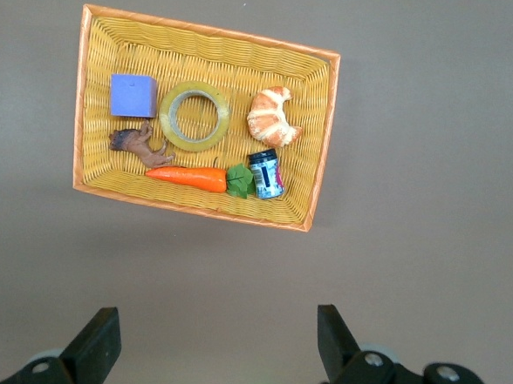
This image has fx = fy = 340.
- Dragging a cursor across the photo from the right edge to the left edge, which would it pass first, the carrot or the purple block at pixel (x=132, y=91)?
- The carrot.
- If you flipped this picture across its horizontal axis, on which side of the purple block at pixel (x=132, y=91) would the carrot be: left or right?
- Right.
